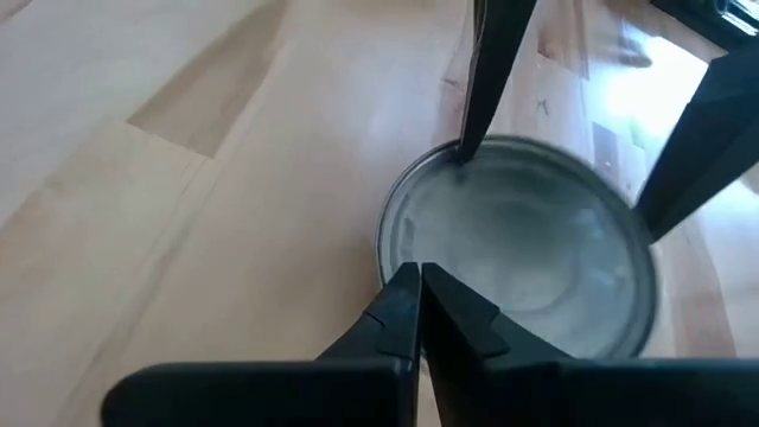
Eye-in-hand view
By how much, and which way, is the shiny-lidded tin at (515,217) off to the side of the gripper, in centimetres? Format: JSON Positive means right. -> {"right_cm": 3.5}
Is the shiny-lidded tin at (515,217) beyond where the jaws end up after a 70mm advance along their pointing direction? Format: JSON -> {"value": false}
